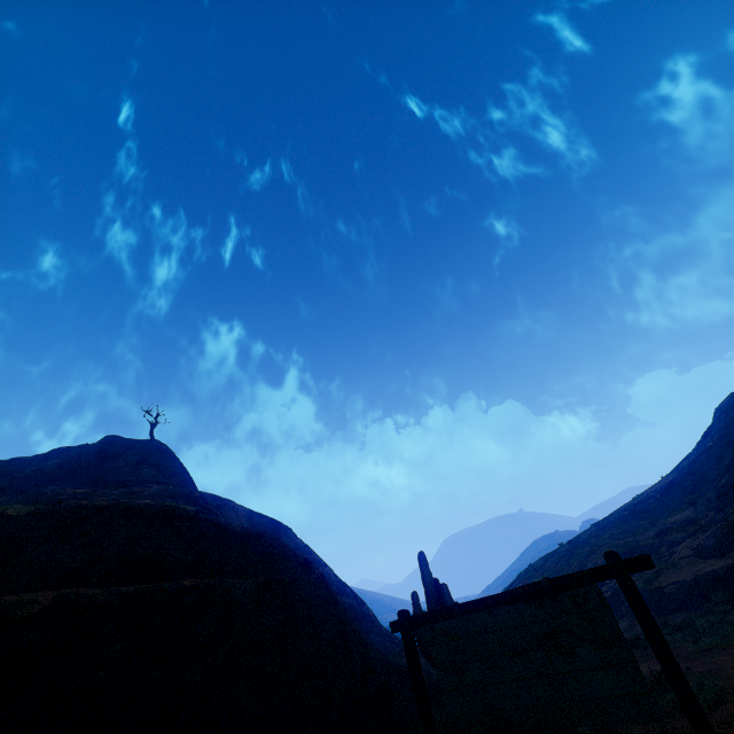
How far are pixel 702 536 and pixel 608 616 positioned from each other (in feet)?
78.3

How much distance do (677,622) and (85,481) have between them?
3475 cm

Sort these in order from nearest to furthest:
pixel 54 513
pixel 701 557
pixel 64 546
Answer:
pixel 64 546 < pixel 54 513 < pixel 701 557

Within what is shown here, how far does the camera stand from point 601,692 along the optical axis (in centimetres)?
378

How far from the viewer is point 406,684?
455 inches

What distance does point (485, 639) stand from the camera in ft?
15.1

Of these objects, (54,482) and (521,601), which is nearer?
(521,601)

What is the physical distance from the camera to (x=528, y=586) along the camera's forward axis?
452 cm

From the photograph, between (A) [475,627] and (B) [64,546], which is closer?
(A) [475,627]

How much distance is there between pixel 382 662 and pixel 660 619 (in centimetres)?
1401

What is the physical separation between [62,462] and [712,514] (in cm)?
4451

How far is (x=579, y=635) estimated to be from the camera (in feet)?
13.3

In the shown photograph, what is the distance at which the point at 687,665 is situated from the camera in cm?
924

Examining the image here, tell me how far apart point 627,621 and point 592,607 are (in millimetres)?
20604

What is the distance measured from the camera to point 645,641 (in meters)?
12.7

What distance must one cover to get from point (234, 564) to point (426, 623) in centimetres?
777

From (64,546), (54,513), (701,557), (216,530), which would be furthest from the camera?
(701,557)

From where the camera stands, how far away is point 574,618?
4.14 meters

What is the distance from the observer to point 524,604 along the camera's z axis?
4.48 meters

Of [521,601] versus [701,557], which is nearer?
[521,601]

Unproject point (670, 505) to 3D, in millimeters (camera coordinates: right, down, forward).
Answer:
(26502, 12074, 32062)

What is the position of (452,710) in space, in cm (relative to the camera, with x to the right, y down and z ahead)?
(106, 425, 454)

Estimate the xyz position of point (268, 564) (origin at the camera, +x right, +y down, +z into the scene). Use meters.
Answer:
(-2.92, 5.90, 10.94)
